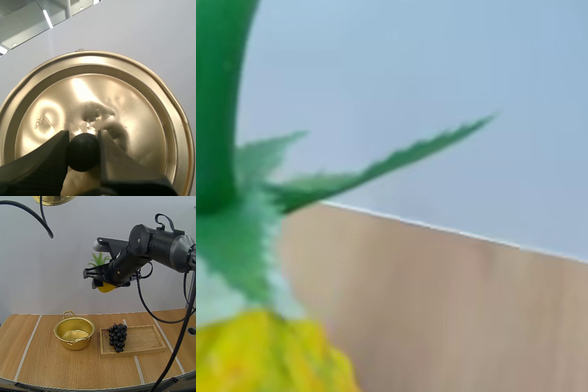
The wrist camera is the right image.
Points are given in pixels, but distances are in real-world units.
pixel (369, 39) ↔ pixel (384, 361) distance	7.1 inches
range to pixel (384, 361)	16.4 inches
pixel (375, 36) depth value	14.3 inches
pixel (540, 39) depth estimate	13.3 inches
lens-to-pixel (369, 39) distance	14.4 inches
line length pixel (440, 300) to pixel (540, 39)	6.8 inches
